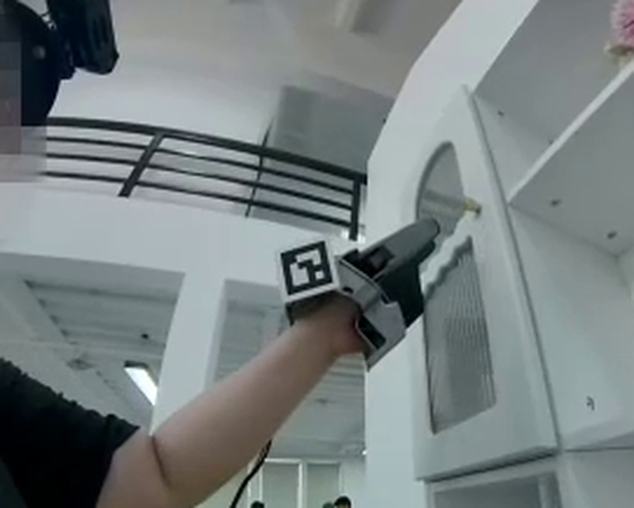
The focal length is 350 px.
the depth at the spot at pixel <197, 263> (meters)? 1.970m
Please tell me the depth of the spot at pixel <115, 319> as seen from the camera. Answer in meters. 2.907m
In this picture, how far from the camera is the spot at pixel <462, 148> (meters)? 0.559m
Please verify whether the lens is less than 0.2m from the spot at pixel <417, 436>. No
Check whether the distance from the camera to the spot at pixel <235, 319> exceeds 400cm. No
